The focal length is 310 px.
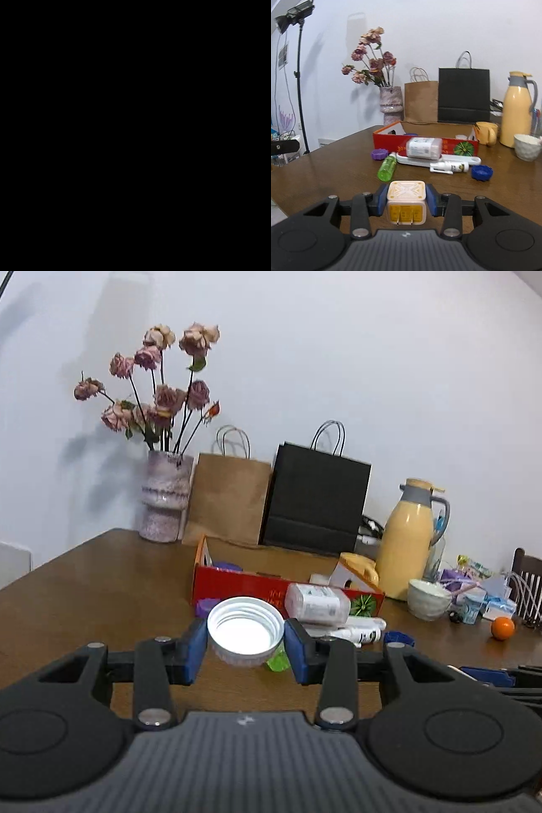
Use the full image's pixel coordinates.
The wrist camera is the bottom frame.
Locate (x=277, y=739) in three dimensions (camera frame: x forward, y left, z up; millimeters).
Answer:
(52, -2, -38)

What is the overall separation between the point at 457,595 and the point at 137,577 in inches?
30.62

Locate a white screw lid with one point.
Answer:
(245, 629)

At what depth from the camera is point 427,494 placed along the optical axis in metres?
0.720

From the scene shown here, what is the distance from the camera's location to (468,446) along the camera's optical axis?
0.929 metres

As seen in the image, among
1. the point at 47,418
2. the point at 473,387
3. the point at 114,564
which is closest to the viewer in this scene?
the point at 114,564

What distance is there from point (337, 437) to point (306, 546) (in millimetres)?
347

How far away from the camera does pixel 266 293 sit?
0.762 metres

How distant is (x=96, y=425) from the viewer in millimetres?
797

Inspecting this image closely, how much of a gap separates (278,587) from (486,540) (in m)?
1.002

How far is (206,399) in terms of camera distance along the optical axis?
0.657 meters

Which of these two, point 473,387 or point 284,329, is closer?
point 284,329

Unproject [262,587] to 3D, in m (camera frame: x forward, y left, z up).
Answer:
(0.474, 0.013, -0.069)

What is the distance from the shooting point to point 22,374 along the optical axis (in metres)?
0.707

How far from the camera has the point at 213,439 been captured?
33.39 inches

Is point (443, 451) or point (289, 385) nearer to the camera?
point (289, 385)

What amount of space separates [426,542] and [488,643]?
0.300 m

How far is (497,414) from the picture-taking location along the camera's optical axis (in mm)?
916
